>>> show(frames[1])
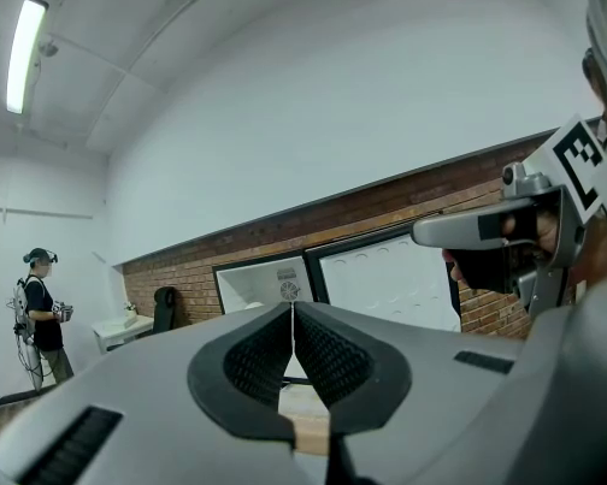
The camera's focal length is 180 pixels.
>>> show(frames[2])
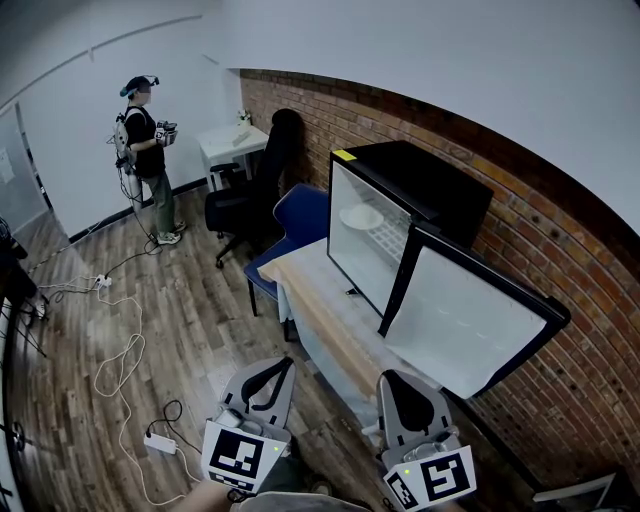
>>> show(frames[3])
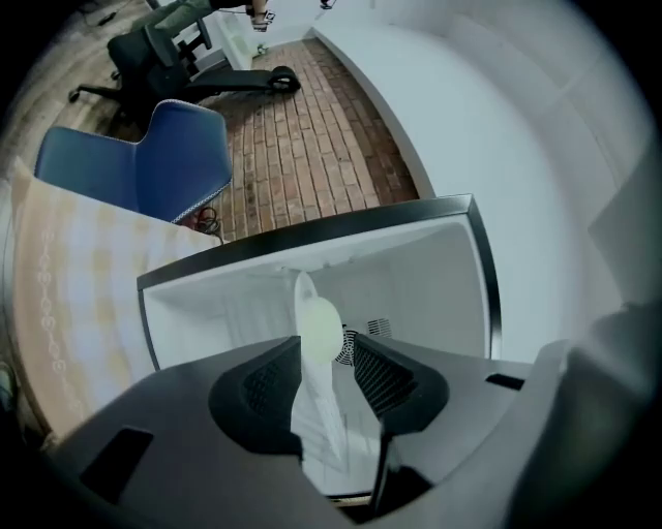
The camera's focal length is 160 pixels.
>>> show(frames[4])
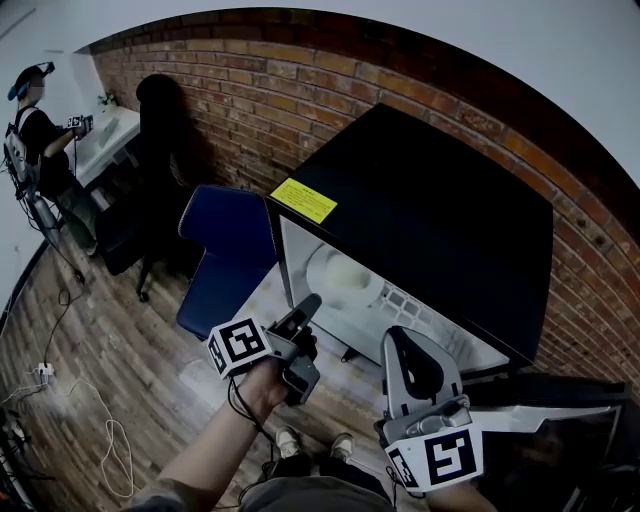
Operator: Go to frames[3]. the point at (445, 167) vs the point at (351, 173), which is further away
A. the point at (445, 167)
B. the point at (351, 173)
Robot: B
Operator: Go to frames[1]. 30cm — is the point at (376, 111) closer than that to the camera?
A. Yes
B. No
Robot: B
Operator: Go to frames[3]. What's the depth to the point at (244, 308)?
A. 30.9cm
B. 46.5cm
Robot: A
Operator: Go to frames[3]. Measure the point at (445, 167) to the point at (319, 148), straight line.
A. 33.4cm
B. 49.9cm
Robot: B
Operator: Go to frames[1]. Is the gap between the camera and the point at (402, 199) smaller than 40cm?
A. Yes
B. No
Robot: B
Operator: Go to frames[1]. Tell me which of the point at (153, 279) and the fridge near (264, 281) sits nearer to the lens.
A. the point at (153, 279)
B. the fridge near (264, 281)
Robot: B
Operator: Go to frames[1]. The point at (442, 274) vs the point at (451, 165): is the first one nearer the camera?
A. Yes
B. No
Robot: A
